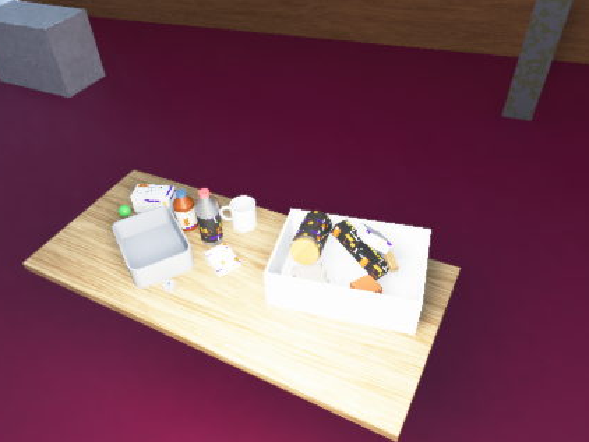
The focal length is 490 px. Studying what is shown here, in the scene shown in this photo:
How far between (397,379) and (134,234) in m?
0.893

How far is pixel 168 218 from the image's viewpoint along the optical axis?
1537 millimetres

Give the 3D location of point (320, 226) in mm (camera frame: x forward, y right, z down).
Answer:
(1276, 65, 15)

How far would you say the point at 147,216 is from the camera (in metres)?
1.503

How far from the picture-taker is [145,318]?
49.98 inches

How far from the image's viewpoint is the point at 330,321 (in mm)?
1257

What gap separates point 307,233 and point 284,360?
31.7 centimetres

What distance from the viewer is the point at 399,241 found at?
137.9cm

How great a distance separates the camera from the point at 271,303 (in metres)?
1.295

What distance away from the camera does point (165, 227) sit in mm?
1538

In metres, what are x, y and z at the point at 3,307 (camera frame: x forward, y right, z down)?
(2.285, -1.433, 0.425)

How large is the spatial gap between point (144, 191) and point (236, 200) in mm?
317

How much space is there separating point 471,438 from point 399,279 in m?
0.844

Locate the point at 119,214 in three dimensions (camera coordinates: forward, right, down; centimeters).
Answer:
(160.1, -58.6, -2.4)

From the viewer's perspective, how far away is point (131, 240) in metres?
1.497

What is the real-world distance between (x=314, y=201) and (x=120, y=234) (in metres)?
1.513

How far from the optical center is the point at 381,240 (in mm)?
1265
